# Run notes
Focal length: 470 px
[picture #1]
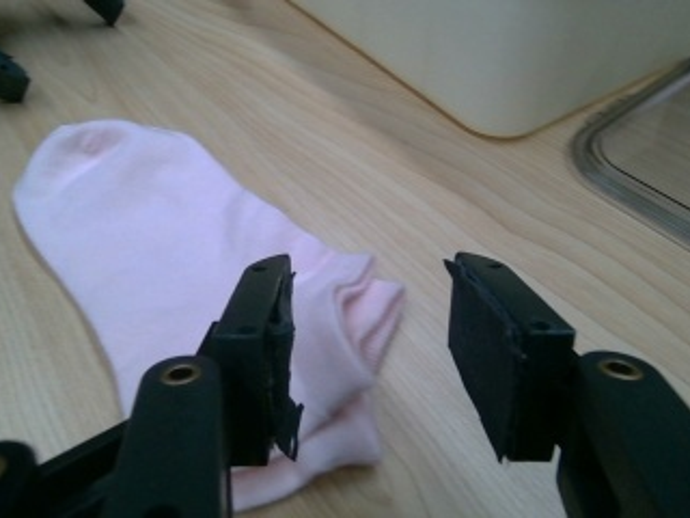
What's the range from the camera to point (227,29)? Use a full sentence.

Judging by eye, point (227,29) is 12.2 inches from the camera.

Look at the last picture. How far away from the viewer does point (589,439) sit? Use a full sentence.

Point (589,439) lies at roughly 2.5 inches from the camera.

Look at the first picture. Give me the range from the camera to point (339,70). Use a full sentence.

The distance from the camera to point (339,70) comes out to 11.0 inches.

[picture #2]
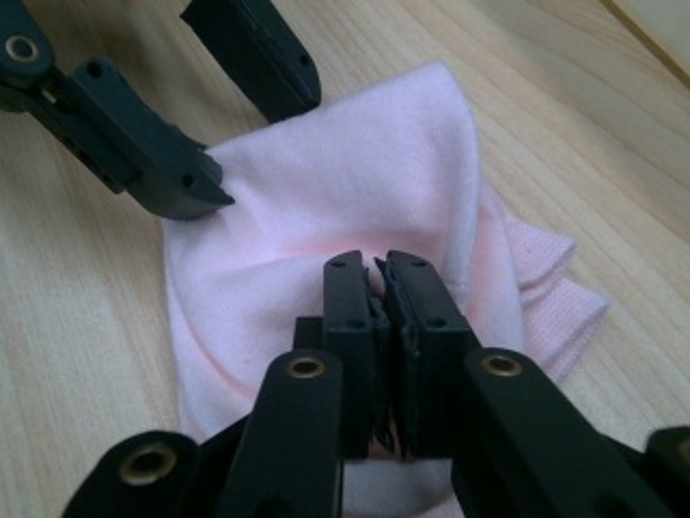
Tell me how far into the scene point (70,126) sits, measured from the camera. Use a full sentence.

The camera sees point (70,126) at a depth of 3.8 inches.

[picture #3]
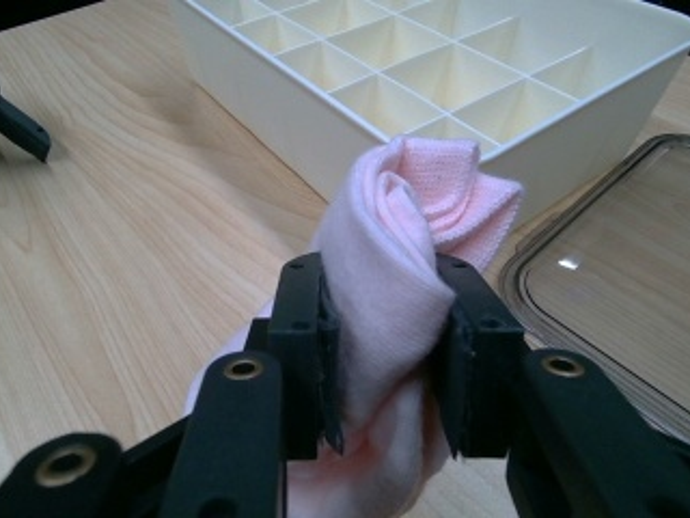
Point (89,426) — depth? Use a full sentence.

In camera coordinates, point (89,426) has a depth of 7.4 inches.

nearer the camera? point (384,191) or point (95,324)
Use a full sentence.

Of point (384,191) and point (95,324), the camera is closer to point (384,191).

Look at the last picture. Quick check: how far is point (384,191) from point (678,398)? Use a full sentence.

The direct distance between point (384,191) and point (678,398) works out to 7.1 inches.

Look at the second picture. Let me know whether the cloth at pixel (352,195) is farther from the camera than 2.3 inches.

yes

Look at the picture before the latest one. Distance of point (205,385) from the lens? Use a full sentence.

The picture puts point (205,385) at a depth of 3.8 inches.

